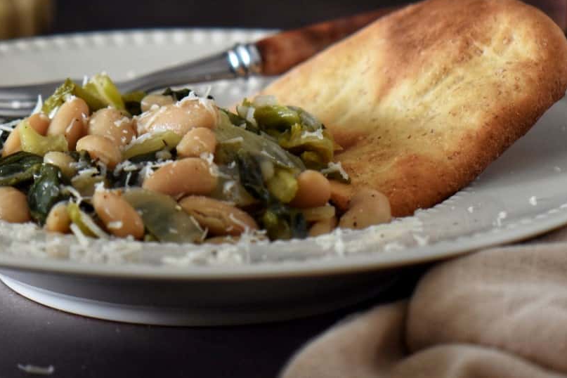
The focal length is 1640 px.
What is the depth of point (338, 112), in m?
0.468
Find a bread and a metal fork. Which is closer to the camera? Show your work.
Bread: pixel (432, 91), depth ≈ 44.9 cm
Metal fork: pixel (201, 68), depth ≈ 51.0 cm
Depths: 44.9 < 51.0
Answer: bread
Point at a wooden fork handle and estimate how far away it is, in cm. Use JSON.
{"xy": [341, 28], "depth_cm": 51.5}
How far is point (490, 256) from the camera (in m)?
0.380
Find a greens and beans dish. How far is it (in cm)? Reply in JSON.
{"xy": [154, 168], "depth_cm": 40.6}
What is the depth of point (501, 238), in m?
0.376
